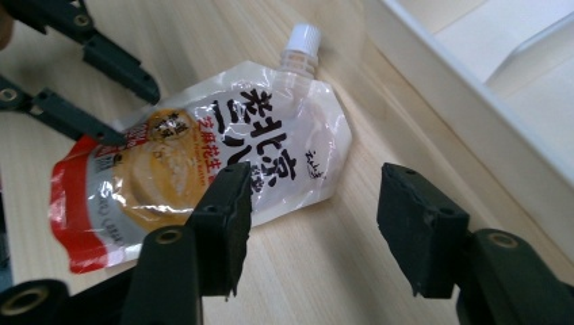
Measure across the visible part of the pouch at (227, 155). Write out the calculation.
True size ≈ 16.2 cm
Edges: (63, 243), (335, 99)
Size in pixels = √((335 - 63)² + (243 - 99)²) = 308 px
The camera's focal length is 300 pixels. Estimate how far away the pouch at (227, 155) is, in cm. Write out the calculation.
Depth = focal length · true size / size in pixels = 300 · 16.2 / 308 = 15.8 cm
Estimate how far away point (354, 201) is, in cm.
14.9
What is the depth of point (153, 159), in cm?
15.8
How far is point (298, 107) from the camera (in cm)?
16.4
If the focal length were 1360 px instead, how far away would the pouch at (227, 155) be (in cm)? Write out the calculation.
Depth = focal length · true size / size in pixels = 1360 · 16.2 / 308 = 71.5 cm
